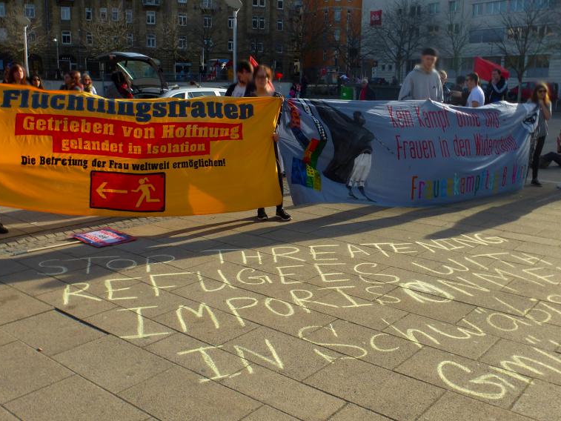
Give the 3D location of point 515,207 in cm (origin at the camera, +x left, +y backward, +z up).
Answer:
(-340, -857, 4)

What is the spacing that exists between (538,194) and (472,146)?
5.87 ft

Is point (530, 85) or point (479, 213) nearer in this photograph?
point (479, 213)

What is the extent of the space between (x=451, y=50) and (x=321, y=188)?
56.6 m

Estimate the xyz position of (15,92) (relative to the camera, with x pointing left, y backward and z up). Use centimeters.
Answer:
(285, -634, 127)

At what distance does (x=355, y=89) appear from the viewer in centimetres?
3407

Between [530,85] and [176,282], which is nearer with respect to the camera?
[176,282]

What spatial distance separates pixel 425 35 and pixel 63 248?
5407cm

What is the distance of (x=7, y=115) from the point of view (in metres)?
6.28

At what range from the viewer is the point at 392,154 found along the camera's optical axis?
8.00m

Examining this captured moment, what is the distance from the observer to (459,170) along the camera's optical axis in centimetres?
871

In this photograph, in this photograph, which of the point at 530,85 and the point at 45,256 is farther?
the point at 530,85

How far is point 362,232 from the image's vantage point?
6957 millimetres

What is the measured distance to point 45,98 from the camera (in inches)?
251

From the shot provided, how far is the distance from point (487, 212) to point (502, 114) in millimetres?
2193

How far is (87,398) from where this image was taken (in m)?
3.25

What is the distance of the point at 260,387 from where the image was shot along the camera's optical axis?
338 cm

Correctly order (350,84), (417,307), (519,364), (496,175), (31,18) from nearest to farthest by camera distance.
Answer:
(519,364)
(417,307)
(496,175)
(350,84)
(31,18)

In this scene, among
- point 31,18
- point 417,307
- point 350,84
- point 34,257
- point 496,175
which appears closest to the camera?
point 417,307

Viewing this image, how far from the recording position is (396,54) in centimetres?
5525

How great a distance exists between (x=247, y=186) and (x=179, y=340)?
3.24 meters

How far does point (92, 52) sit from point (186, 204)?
56006 millimetres

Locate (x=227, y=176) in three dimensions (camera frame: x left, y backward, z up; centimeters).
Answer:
(62, -689, 39)
